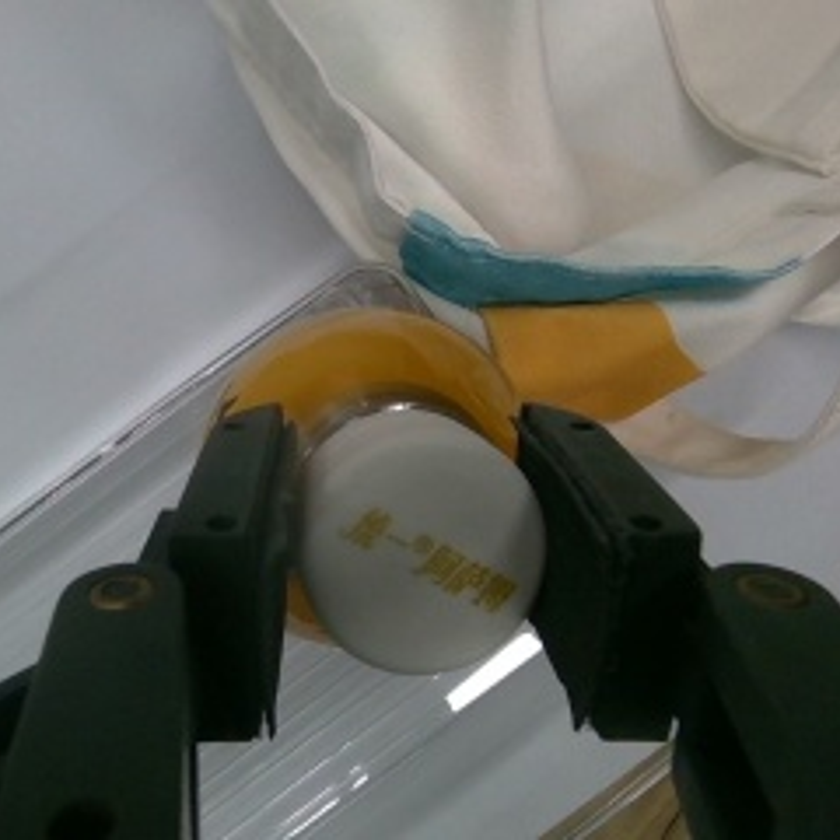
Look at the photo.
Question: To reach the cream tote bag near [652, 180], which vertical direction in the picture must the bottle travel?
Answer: up

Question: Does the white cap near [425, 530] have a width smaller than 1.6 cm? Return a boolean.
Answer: False

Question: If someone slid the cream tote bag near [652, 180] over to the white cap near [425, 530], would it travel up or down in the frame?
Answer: down

